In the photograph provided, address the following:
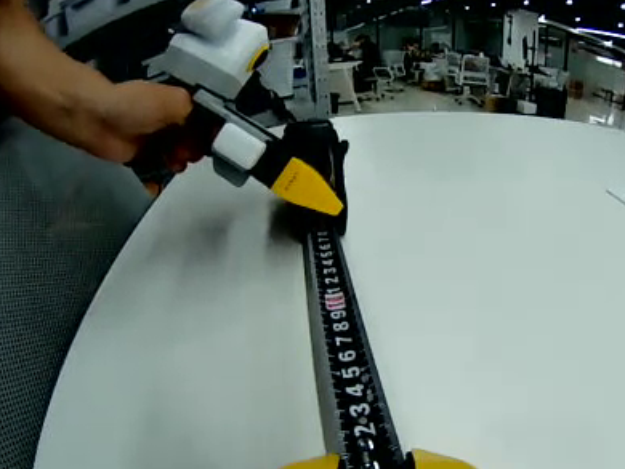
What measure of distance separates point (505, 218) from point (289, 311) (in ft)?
0.683

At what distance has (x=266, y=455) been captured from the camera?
0.129 meters

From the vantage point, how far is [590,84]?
3.934 meters

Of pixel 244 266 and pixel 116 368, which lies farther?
pixel 244 266

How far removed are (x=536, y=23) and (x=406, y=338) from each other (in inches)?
250.73

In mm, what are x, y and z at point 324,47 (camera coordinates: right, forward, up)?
(9, 1002, 623)

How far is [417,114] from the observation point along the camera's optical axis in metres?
0.661

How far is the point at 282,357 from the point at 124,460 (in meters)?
0.111

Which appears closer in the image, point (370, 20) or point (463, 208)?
point (463, 208)

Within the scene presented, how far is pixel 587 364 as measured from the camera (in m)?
0.132

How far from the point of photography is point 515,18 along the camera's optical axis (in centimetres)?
418.2

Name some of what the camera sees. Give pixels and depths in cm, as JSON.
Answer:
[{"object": "blade", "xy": [346, 362], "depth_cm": 14.8}]

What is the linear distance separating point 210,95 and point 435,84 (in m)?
5.716

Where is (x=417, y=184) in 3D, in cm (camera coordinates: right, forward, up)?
(10.9, 34.6, 5.5)

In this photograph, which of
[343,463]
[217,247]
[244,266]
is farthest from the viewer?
[217,247]

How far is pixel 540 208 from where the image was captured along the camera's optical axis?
280mm

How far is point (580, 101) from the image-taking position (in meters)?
4.076

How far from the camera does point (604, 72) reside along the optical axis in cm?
368.0
